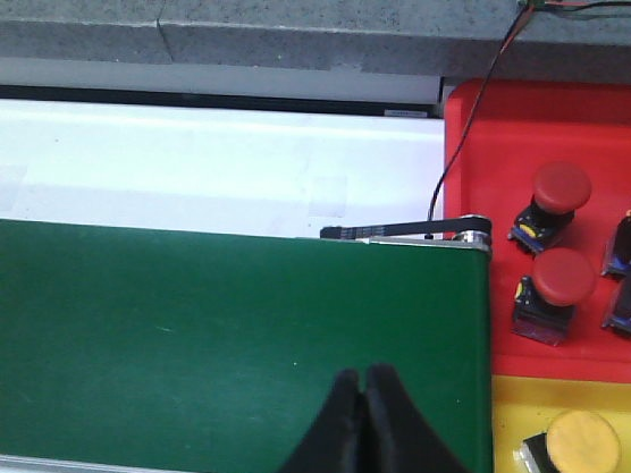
1. To reach the yellow button at (583, 445), which vertical direction in the picture must the red button at (563, 277) travel?
down
2. Would moving the yellow button at (583, 445) left or right bring it to the horizontal centre of the image?
left
3. Would the red button at (563, 277) turn out too wide for fingers spreading to 2 cm?
yes
4. which way must the red button at (563, 277) travel sideways to end up centred in the photo?
left
